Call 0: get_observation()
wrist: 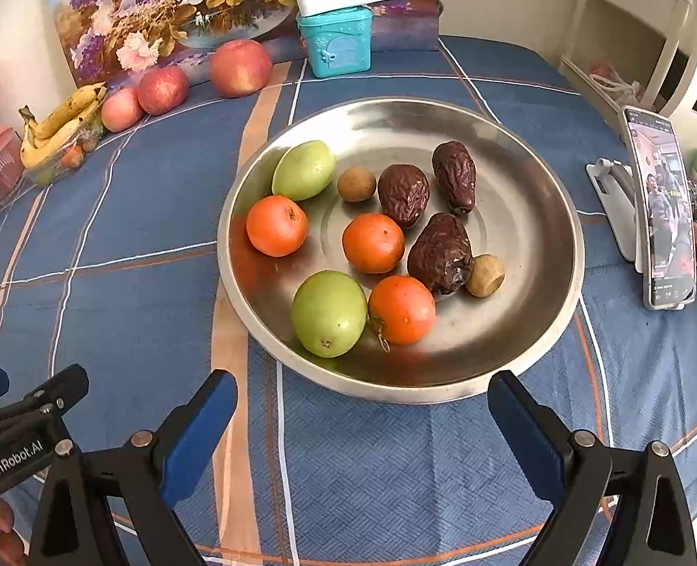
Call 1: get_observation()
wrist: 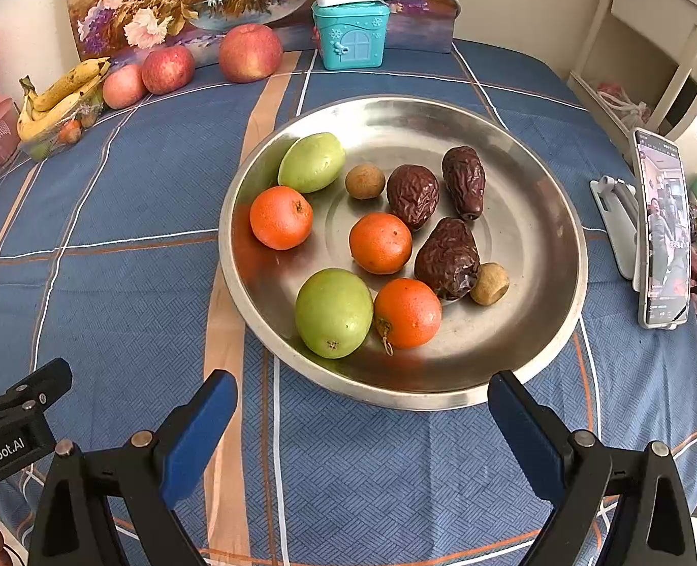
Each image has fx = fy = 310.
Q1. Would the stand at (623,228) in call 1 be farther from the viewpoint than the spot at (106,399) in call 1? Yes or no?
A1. Yes

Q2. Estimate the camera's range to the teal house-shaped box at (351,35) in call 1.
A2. 255 mm

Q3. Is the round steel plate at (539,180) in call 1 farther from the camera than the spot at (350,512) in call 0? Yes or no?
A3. Yes

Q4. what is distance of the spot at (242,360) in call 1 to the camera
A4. 163 mm

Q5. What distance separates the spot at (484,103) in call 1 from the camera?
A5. 267 mm

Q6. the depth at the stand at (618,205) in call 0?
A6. 189 mm

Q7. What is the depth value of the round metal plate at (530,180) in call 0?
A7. 188 mm

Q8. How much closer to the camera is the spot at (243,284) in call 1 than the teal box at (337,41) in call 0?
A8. 112 mm

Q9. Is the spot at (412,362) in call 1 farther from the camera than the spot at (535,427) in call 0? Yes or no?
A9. Yes

